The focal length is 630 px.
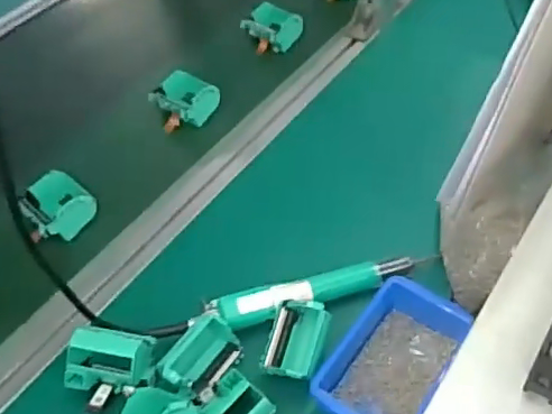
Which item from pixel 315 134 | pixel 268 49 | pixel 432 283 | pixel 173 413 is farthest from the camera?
pixel 268 49

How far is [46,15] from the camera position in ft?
3.628

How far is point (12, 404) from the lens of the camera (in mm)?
640

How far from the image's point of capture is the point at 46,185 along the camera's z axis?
78.9 cm

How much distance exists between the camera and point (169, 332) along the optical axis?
2.122ft

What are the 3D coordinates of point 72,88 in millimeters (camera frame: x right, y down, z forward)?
(-331, -198, 1152)

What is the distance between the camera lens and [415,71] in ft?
2.782

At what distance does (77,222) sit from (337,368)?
13.83 inches

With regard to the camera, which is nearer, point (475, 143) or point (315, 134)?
point (475, 143)

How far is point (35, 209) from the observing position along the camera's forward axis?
0.754 meters

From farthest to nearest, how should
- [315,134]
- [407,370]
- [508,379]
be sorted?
[315,134], [407,370], [508,379]

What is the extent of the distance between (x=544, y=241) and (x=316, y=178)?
340 mm

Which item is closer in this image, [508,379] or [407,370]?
[508,379]

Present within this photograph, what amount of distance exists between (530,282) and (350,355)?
187mm

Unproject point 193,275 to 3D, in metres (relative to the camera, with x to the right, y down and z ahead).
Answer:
(-0.091, 0.079, 0.759)

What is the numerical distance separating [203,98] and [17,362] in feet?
1.240

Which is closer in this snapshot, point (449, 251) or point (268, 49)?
point (449, 251)

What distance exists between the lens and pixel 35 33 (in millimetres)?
1096

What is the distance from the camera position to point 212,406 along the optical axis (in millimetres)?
573

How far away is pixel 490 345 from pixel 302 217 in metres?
0.368

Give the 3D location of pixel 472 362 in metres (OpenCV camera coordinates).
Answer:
(0.154, 0.123, 0.478)

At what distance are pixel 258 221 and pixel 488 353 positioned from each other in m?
0.382

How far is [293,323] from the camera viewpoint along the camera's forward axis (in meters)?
0.617
